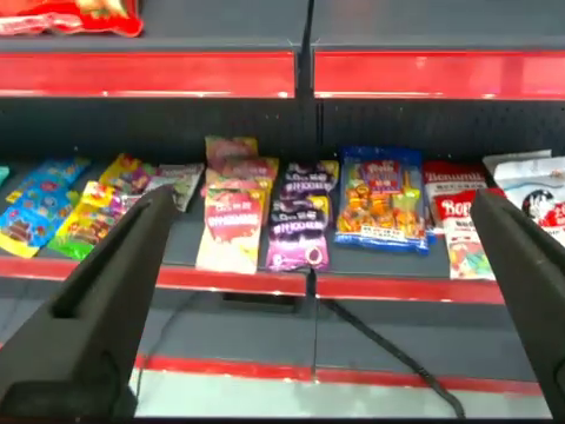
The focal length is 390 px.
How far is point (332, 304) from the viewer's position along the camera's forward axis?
3.360 ft

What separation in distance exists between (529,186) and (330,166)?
14.26 inches

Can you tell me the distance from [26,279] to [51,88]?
3.303ft

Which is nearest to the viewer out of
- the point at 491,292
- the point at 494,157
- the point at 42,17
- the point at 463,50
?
the point at 463,50

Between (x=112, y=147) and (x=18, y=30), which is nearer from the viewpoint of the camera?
(x=18, y=30)

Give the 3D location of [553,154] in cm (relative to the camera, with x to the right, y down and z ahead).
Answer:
(55.4, -11.6, 76.3)

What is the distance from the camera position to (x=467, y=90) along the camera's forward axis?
33.2 centimetres

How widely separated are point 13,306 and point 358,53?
4.062 ft

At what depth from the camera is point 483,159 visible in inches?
30.19

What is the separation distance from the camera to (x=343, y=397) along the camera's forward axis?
3.172 feet

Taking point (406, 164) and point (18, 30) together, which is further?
point (406, 164)

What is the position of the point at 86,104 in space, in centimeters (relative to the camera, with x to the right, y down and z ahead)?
(-39.9, -22.0, 80.2)

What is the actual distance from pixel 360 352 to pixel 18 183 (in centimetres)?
88.3

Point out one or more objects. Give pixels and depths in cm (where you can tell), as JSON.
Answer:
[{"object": "black cable", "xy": [378, 342]}, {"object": "packets", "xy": [297, 212], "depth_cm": 71.9}]

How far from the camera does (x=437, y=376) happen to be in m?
0.916

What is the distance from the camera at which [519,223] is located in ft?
0.341

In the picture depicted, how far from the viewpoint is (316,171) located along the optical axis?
774 mm

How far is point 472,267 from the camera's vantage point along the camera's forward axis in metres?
0.628
